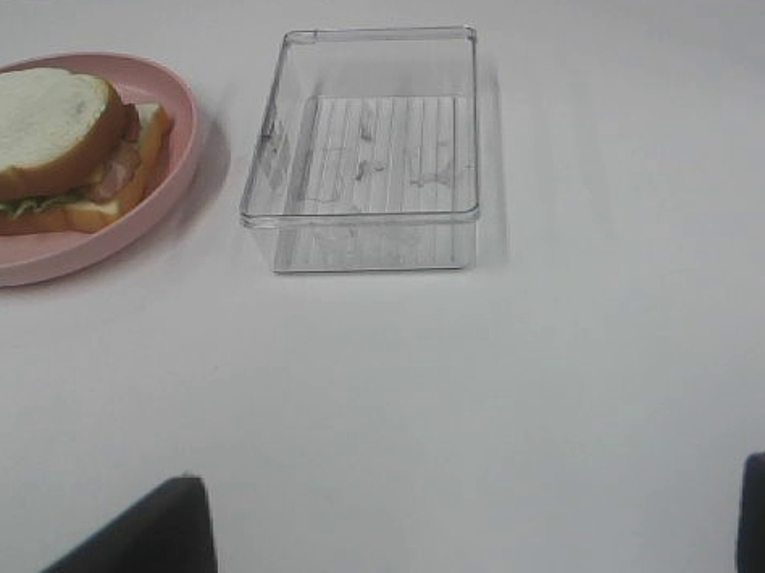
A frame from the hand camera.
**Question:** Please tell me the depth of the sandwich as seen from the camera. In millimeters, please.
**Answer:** 466 millimetres

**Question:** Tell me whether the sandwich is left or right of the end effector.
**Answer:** left

